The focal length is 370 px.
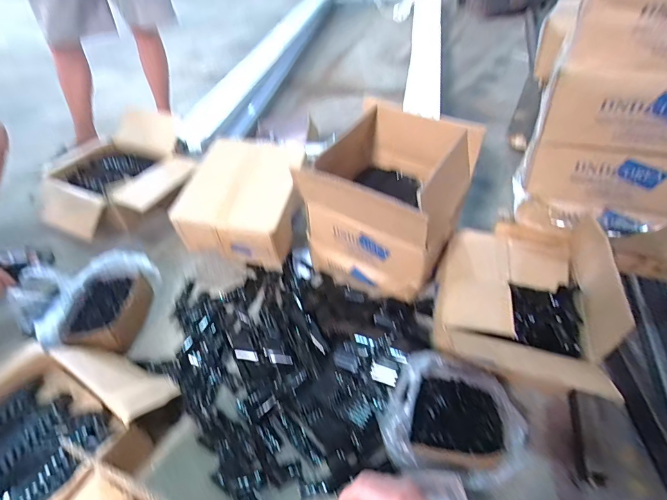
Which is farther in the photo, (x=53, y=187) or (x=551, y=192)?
(x=53, y=187)

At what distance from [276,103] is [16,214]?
46.28 inches

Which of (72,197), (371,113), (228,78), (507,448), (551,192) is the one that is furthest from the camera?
(228,78)

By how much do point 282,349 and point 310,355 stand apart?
0.07 meters

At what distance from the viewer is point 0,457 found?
2.180 ft

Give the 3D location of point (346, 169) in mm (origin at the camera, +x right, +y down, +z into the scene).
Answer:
(36, -223, 1039)

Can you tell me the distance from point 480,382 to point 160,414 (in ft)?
2.19

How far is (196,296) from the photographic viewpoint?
3.375 feet

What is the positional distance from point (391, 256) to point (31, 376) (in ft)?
2.59

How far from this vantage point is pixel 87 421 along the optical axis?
0.70 meters

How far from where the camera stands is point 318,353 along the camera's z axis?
0.82 meters

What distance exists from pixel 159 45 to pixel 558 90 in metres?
1.40

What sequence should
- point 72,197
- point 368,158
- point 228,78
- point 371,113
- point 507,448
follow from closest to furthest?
1. point 507,448
2. point 371,113
3. point 368,158
4. point 72,197
5. point 228,78

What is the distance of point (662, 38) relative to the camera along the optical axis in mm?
615

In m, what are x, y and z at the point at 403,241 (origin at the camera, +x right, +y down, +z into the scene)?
(0.145, -0.016, 0.769)

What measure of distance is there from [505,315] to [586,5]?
23.10 inches

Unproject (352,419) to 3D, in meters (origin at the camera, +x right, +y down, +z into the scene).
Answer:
(0.038, 0.334, 0.730)

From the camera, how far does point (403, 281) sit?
0.88m

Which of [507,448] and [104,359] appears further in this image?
[104,359]

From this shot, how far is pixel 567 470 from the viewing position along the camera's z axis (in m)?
0.69

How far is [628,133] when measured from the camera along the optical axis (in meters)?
0.66

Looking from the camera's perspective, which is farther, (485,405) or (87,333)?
(87,333)

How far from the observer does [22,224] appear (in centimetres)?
134.8
